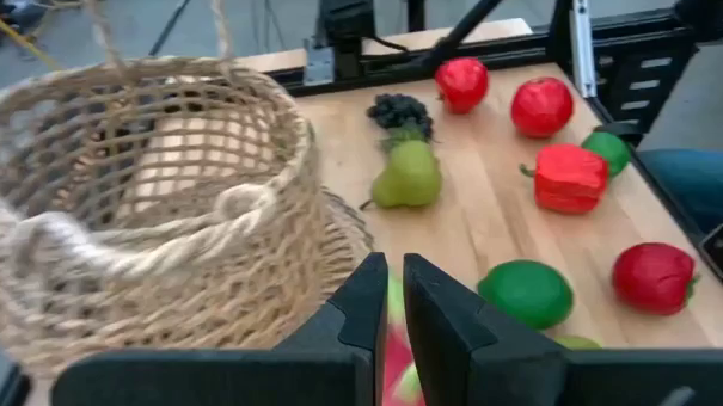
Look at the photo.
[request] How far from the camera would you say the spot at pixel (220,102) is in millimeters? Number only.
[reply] 453
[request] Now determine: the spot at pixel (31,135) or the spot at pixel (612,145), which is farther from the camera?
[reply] spot at pixel (612,145)
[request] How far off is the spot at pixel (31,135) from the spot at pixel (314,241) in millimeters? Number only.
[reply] 287
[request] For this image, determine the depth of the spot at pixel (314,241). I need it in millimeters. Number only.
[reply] 336
